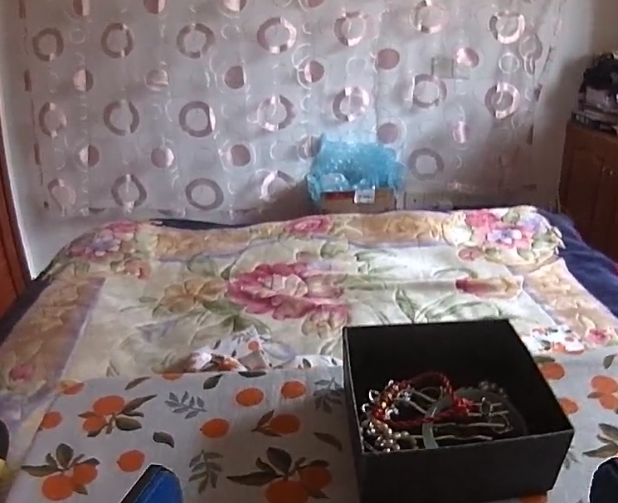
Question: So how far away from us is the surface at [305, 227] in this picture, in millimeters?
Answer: Approximately 1433 millimeters

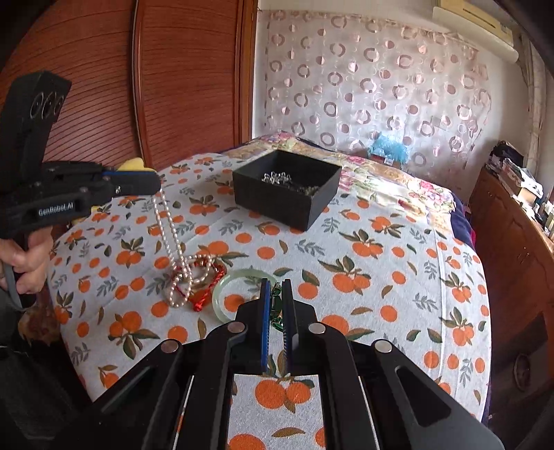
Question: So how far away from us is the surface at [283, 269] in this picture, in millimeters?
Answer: Approximately 239 millimeters

